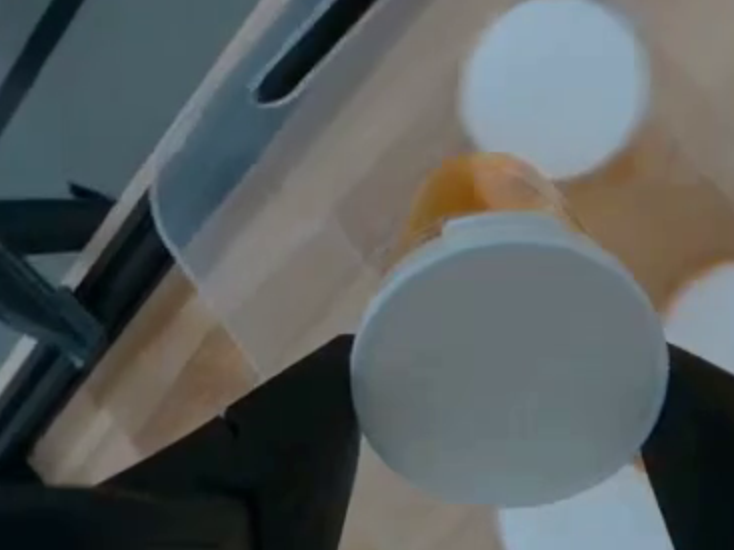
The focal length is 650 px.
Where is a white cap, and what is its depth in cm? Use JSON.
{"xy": [507, 361], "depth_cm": 8.7}
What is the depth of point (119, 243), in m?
0.27
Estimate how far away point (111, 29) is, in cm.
126.6
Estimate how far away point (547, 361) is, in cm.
8.7
